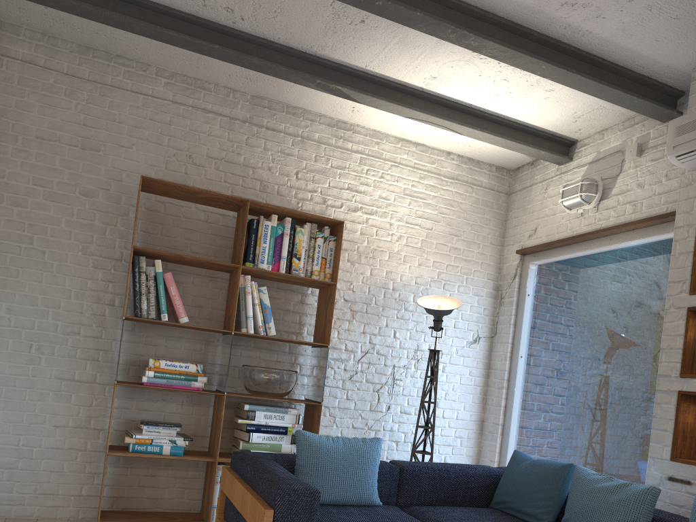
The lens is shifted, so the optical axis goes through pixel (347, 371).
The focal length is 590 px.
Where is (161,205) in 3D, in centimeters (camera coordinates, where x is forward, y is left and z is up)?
(398, 125, 111)

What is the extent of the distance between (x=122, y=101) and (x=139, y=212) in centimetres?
72

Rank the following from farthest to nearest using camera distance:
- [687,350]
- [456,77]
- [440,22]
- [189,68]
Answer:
[189,68] → [456,77] → [687,350] → [440,22]

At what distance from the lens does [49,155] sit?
373 centimetres

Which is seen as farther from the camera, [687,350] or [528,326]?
[528,326]

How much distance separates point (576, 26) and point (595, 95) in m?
0.48

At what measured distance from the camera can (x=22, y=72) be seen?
12.0ft

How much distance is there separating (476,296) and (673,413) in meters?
2.09

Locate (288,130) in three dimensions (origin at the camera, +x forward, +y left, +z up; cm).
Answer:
(429, 43, 175)

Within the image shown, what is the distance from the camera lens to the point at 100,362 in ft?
12.7

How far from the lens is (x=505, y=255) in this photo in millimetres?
4963

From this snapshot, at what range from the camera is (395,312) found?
4.65 metres

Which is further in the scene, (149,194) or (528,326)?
(528,326)

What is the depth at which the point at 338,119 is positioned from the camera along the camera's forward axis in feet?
14.5

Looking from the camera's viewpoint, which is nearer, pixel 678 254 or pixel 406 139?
pixel 678 254

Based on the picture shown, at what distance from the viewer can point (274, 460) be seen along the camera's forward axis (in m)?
3.32

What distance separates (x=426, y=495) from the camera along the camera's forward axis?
3.64 m

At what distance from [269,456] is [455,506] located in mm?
1240

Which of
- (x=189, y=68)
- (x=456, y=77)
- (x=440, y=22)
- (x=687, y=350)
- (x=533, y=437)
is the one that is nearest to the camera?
(x=440, y=22)

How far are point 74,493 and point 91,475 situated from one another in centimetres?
15

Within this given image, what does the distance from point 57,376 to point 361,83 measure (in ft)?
8.82

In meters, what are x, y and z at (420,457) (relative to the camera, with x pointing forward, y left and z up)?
(4.78, -0.58, -0.70)

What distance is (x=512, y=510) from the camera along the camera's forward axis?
3544 mm
